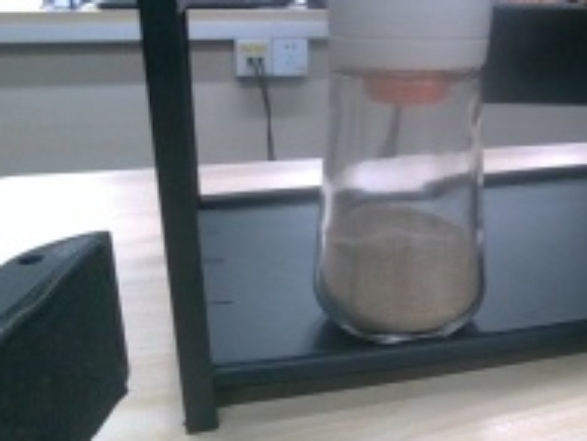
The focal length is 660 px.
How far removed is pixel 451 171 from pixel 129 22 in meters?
1.54

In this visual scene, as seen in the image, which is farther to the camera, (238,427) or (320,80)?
(320,80)

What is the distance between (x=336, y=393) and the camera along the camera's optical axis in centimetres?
28.2

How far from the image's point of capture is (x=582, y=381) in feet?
0.91

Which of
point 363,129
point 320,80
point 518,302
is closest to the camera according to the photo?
point 363,129

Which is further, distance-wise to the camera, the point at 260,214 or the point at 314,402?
the point at 260,214

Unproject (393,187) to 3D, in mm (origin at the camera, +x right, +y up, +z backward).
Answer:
(40, 13, -256)

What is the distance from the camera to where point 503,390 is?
0.904ft

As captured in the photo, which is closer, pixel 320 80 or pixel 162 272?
pixel 162 272

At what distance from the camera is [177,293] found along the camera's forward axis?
0.25m

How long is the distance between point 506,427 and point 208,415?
11.6 cm

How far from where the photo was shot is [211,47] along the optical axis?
5.610 feet

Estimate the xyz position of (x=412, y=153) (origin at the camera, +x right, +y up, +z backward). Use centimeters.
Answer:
(4.6, 2.6, -24.9)

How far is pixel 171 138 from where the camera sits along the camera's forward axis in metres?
0.23

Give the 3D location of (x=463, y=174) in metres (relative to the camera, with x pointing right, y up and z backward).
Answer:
(0.069, 0.018, -0.259)

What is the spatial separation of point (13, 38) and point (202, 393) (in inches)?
61.92

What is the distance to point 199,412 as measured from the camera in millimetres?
260

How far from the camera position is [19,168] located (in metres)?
1.71

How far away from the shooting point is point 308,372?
0.27 m

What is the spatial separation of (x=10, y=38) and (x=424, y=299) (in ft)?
5.22

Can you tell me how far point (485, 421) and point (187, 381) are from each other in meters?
0.12

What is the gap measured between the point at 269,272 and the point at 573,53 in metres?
1.02

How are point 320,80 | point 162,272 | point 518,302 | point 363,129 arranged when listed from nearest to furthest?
point 363,129 < point 518,302 < point 162,272 < point 320,80
